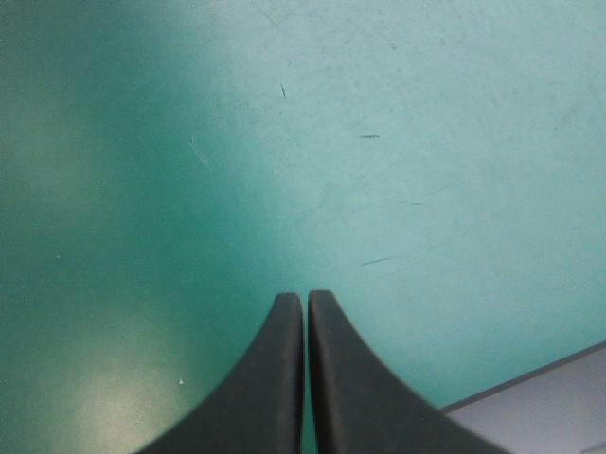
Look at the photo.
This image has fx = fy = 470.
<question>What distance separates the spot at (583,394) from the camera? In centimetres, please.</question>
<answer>20.7</answer>
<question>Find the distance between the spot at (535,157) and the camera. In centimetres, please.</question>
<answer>23.6</answer>
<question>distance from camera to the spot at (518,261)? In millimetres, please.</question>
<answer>223</answer>
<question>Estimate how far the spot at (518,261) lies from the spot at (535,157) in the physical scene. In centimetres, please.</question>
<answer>5.4</answer>
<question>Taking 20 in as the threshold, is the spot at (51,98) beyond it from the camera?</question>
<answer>nope</answer>
